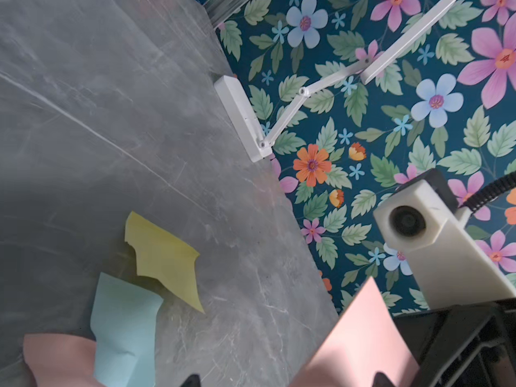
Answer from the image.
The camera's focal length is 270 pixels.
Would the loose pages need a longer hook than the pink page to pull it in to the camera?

yes

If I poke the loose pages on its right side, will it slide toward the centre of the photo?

no

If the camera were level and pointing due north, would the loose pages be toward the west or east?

west

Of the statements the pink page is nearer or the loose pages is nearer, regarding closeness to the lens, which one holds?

the pink page is nearer

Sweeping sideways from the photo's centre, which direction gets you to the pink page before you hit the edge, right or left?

right

